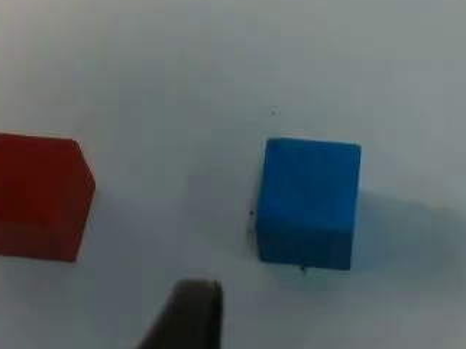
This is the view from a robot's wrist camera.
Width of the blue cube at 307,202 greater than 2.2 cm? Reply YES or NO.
YES
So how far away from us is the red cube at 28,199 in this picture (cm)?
44.4 cm
